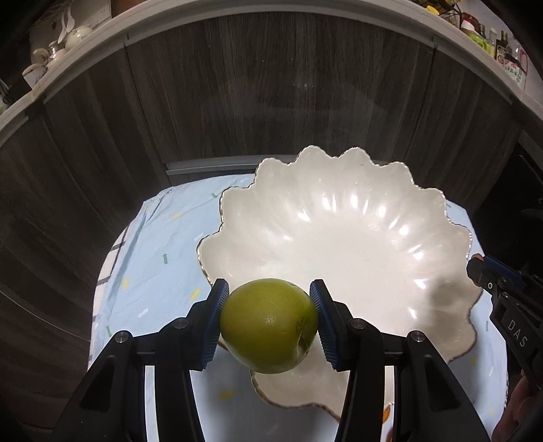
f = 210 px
Input: Find the white scalloped bowl and give the pixel.
Output: (339, 238)
Input: Distance of point (397, 99) from the lens in centimeters? Reply in plain English.
Output: Looks like 29.8 centimeters.
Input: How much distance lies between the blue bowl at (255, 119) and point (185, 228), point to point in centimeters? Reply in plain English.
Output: I can't answer that: there isn't a blue bowl in the photo.
Input: Where in the image can you see a pale blue tablecloth?
Output: (153, 245)
